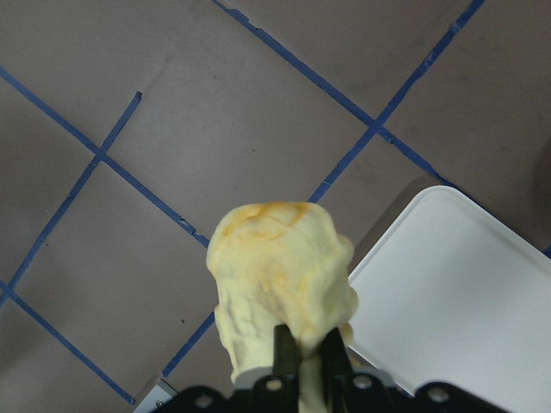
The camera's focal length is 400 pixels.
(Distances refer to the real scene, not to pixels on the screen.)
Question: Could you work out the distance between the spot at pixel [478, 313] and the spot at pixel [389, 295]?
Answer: The vector from the spot at pixel [478, 313] to the spot at pixel [389, 295] has a length of 3.9 inches.

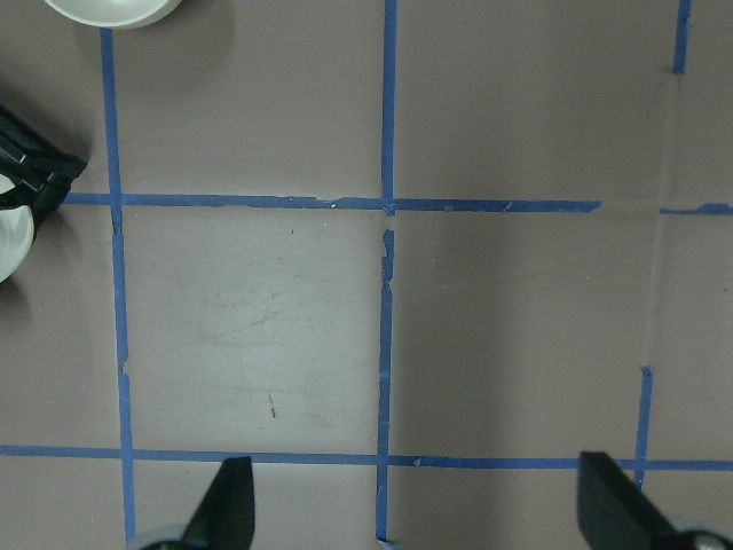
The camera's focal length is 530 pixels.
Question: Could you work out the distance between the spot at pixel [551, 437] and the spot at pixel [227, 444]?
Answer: The vector from the spot at pixel [551, 437] to the spot at pixel [227, 444] has a length of 11.9 inches.

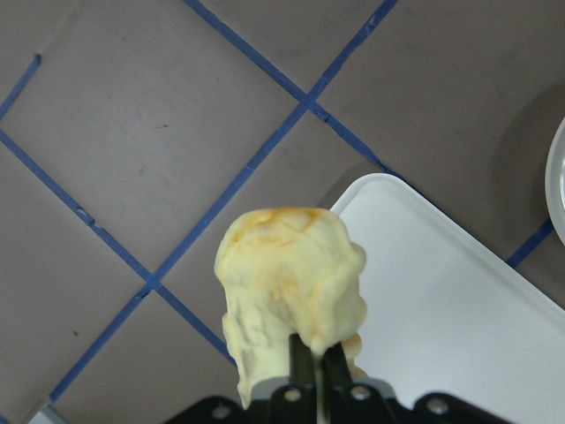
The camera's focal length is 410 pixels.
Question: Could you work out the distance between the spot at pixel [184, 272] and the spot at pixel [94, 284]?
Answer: The vector from the spot at pixel [184, 272] to the spot at pixel [94, 284] has a length of 4.6 inches.

